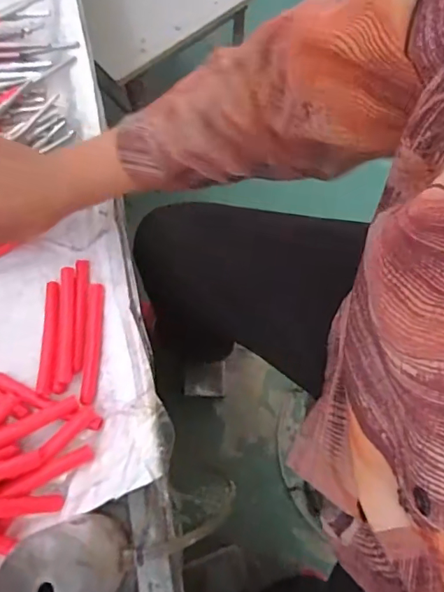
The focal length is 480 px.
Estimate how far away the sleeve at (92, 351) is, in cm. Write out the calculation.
Edge pixels: (97, 283), (87, 405)
Physical size ~ 11.4 cm
Apparent size = sqrt((97 - 87)**2 + (405 - 283)**2) = 122 px
Distance from the camera = focal length * physical size / apparent size = 480 * 11.4 / 122 = 44.9 cm
